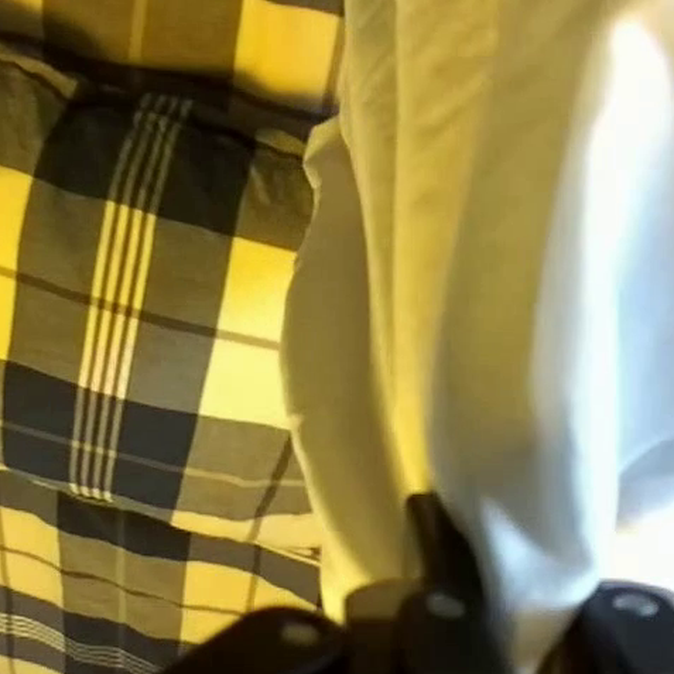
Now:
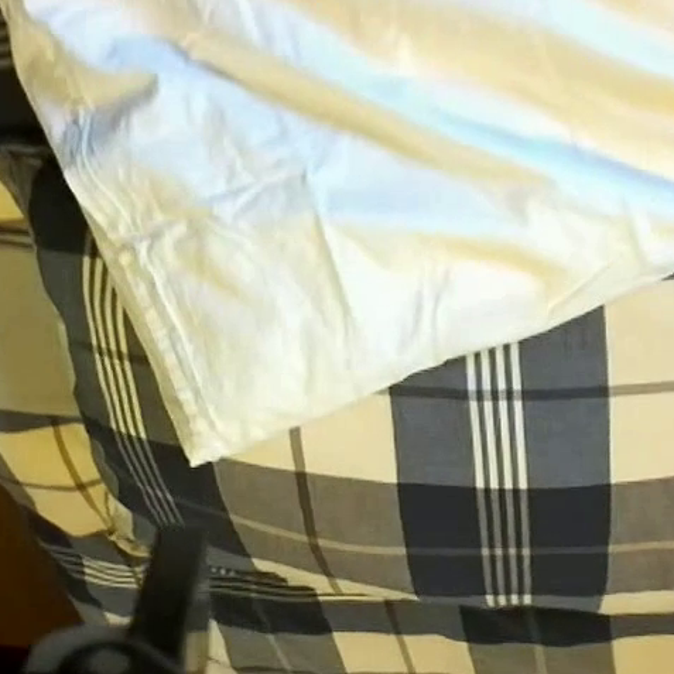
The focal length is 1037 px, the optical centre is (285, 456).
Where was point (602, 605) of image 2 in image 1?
[173, 519]
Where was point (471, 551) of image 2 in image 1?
[62, 440]
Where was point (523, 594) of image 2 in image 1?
[103, 491]
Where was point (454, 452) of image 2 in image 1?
[65, 348]
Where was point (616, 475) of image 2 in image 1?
[205, 408]
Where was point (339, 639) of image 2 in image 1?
out of view
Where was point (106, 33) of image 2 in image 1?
out of view
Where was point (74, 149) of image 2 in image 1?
out of view
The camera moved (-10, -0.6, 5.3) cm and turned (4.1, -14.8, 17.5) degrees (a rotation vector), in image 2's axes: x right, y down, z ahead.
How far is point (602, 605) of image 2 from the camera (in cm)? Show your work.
Match in image 1: (173, 519)
Lens distortion: small
Without the rotation = (173, 519) rotated by (-4.1, 14.8, -17.5) degrees = (475, 584)
Parallax in x = 475 - 602 = -127 px
Pixels from centre = 475 - 285 = 190 px
Depth = (focal length * move right - pixels from centre * move ahead) / parallax = (1037 * (-10) - 190 * 5.3) / (-127) = (-10370 - 1007) / (-127) = -11377 / (-127) = 89.6 cm
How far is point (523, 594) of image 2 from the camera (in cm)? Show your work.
Match in image 1: (103, 491)
Lens distortion: small
Without the rotation = (103, 491) rotated by (-4.1, 14.8, -17.5) degrees = (399, 576)
Parallax in x = 399 - 523 = -124 px
Pixels from centre = 399 - 285 = 114 px
Depth = (focal length * move right - pixels from centre * move ahead) / parallax = (1037 * (-10) - 114 * 5.3) / (-124) = (-10370 - 604.2) / (-124) = -10974.2 / (-124) = 88.5 cm
